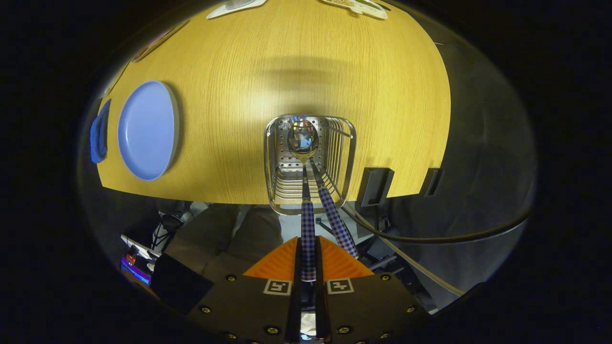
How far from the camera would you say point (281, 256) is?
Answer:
9.9 centimetres
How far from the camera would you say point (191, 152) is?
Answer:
20.0 centimetres
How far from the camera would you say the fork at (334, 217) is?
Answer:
13.4 centimetres
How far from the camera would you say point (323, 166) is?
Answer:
24.0 centimetres
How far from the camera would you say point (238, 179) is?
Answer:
23.6 centimetres
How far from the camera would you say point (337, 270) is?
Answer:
7.9 centimetres
